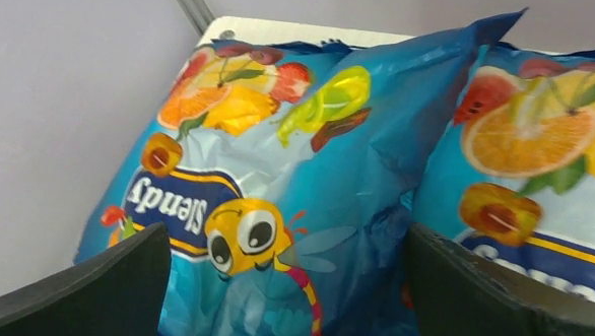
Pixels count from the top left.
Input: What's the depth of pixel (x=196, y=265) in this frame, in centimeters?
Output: 18.6 cm.
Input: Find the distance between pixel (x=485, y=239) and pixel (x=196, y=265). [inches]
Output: 4.6 in.
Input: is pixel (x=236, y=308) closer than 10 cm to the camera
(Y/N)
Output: N.
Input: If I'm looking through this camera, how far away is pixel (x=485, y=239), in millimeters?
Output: 160 mm.
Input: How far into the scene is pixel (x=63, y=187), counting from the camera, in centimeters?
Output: 67.6 cm.
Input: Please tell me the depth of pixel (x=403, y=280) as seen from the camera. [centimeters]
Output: 16.5 cm.
